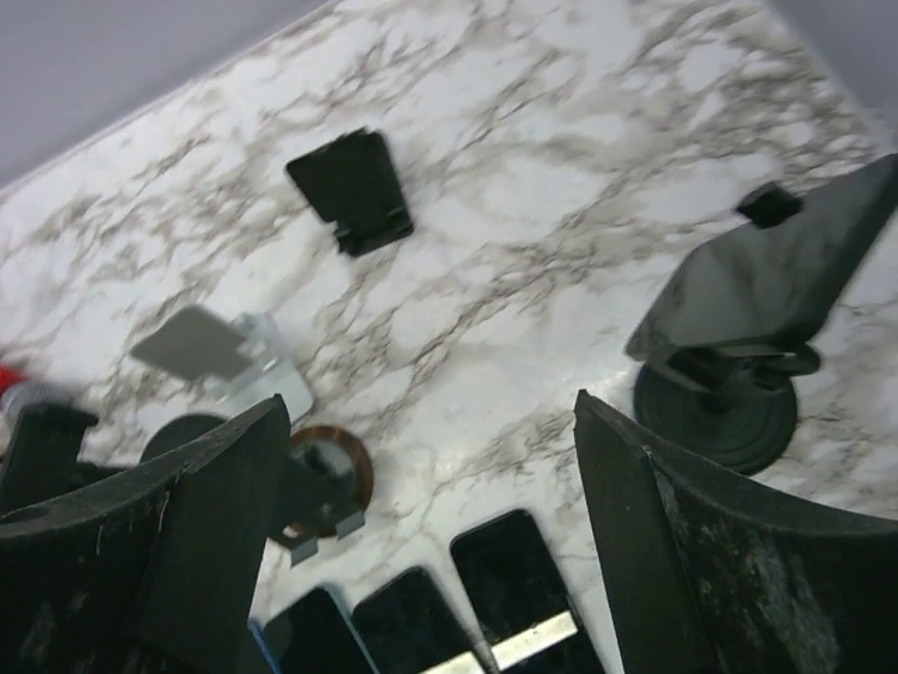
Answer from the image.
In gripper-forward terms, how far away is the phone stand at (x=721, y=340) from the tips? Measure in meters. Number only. 0.041
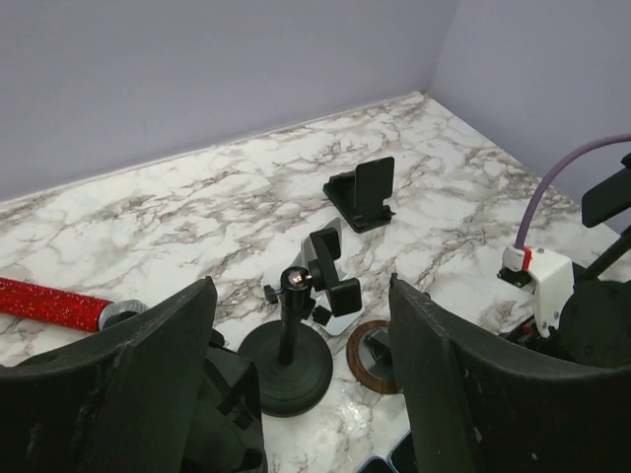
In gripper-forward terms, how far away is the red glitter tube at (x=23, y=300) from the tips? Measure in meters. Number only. 0.143
